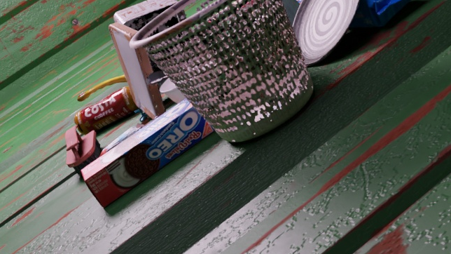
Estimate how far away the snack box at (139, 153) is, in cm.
97.8
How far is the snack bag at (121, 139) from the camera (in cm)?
115.2
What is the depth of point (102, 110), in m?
1.35
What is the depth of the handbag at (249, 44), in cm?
103.8
